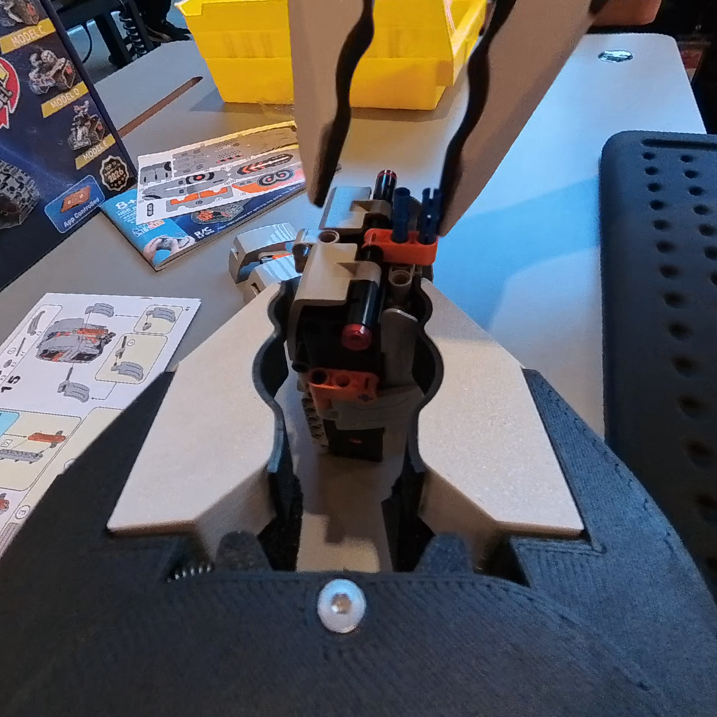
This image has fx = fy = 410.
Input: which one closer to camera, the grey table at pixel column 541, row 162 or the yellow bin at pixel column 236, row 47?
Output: The grey table
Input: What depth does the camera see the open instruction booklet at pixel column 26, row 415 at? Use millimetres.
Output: 234 millimetres
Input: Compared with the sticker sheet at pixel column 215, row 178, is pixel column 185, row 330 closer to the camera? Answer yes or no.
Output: Yes
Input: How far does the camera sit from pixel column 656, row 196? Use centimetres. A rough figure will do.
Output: 26 centimetres
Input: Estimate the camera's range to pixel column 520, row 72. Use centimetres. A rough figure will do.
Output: 10 centimetres
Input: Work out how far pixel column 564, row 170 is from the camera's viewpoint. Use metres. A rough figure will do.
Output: 0.32 metres
